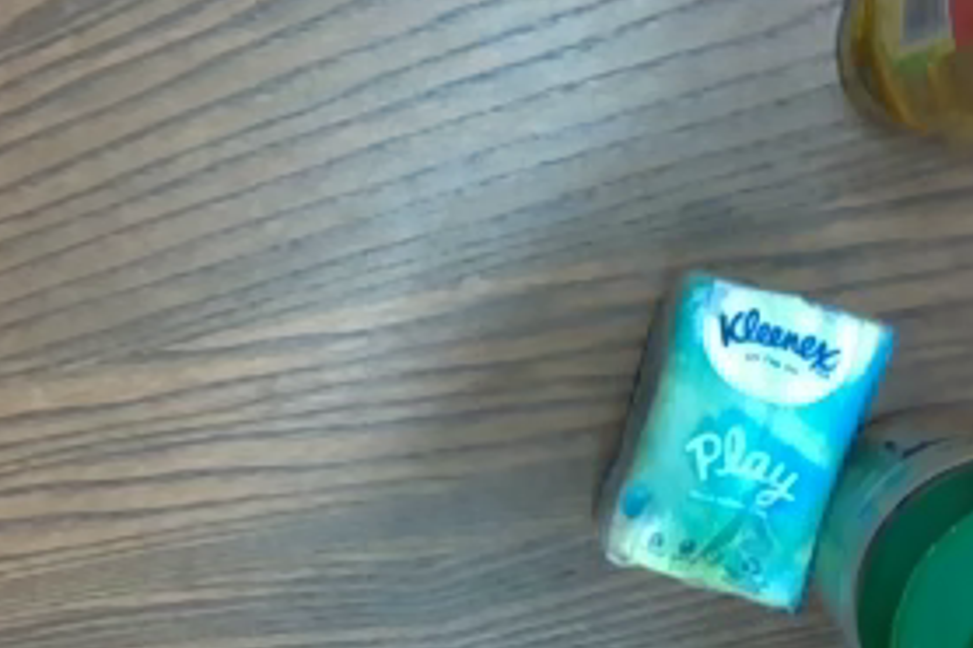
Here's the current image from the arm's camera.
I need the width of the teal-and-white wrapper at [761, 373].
My estimate is 5.0 cm.

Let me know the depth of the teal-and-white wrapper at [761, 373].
I'd say 26.6 cm.

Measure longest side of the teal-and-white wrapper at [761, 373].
It measures roughly 7.3 cm.

